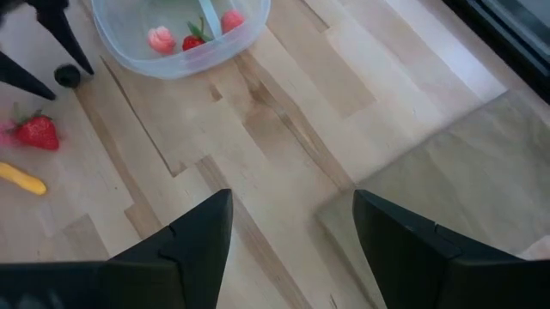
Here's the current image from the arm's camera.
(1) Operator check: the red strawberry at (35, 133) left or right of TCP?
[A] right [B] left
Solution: B
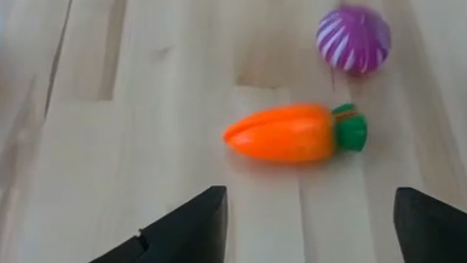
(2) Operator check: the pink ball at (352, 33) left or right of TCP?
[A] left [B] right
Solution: B
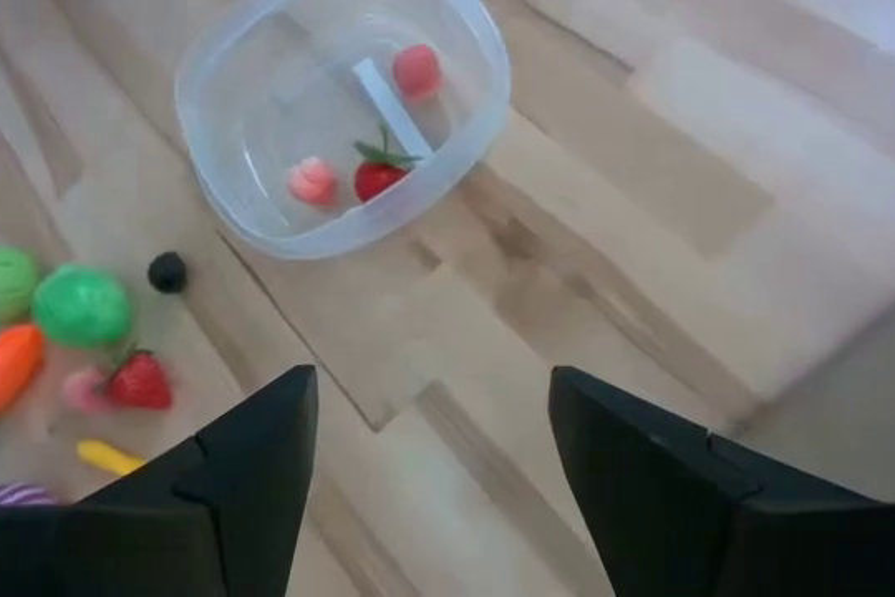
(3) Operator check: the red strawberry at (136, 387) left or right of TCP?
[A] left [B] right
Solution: A
